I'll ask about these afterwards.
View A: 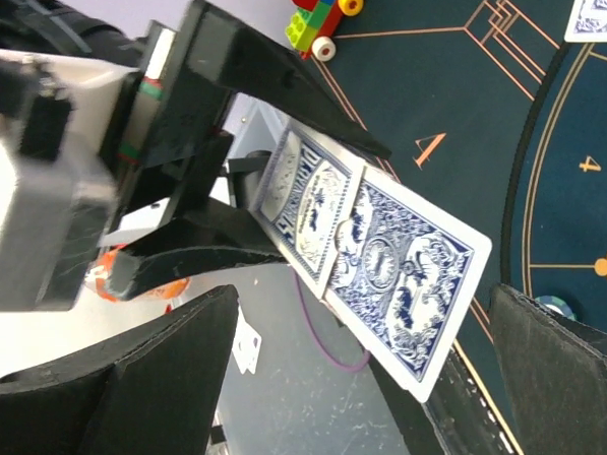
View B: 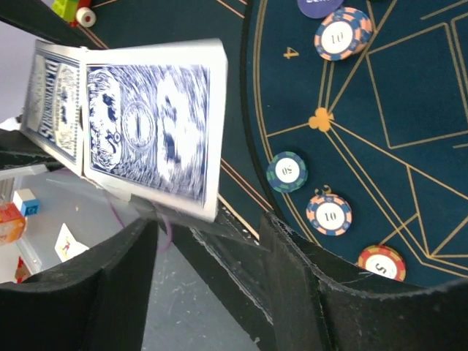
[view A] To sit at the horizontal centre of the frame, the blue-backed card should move left.
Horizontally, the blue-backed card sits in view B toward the left.
